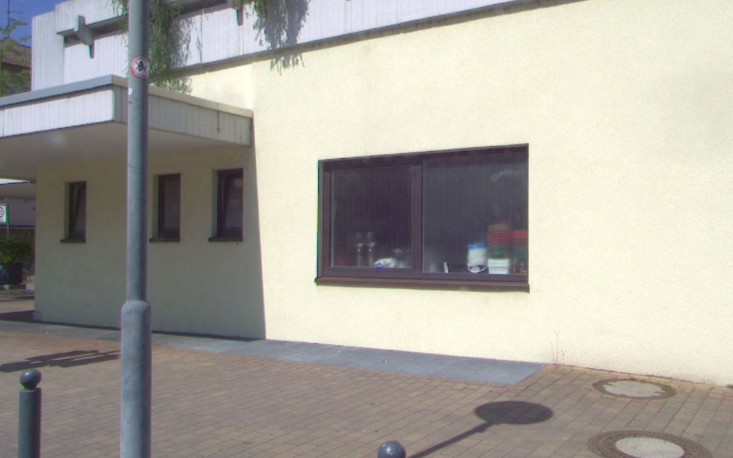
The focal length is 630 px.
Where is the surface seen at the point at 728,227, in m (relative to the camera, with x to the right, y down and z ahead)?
(3.42, -0.01, 5.57)

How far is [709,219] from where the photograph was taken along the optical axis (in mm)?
5672

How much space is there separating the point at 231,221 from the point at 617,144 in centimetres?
568

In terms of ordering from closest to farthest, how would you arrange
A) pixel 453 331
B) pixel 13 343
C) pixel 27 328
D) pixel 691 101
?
pixel 691 101 < pixel 453 331 < pixel 13 343 < pixel 27 328

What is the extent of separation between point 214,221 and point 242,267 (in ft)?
2.91

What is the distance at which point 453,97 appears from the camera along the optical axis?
7261 mm

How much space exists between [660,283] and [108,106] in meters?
6.27

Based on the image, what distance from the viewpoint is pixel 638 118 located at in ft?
19.9

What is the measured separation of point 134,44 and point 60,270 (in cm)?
1001

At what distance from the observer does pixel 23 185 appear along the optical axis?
16.1 m

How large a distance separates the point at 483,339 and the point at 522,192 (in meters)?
1.64

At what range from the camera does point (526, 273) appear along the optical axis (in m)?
6.83

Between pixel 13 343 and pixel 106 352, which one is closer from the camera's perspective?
pixel 106 352

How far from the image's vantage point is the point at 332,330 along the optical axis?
8.20 metres

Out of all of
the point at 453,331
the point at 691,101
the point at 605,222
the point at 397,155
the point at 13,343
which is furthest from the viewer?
the point at 13,343

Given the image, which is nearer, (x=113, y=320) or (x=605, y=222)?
(x=605, y=222)

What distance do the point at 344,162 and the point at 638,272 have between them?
3935mm

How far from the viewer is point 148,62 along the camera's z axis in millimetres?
2713

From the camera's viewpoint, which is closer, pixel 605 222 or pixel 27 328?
pixel 605 222

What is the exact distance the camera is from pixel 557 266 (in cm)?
650

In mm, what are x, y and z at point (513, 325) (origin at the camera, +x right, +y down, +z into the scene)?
(1628, 1025, 6765)

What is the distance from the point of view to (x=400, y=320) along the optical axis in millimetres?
7621

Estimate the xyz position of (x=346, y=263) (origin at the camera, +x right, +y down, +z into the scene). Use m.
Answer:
(-0.26, 0.46, 8.76)
